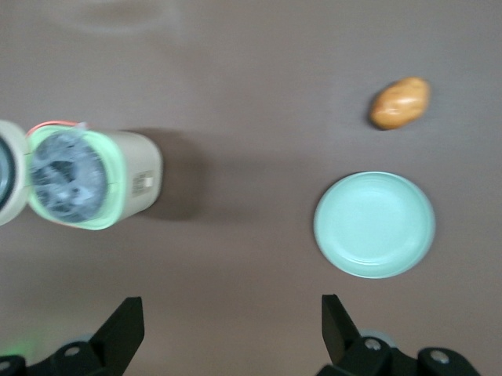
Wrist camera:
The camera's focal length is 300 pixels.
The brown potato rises 5 cm from the work surface.
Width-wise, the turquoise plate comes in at 21 cm.
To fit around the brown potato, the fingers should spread 7 cm.
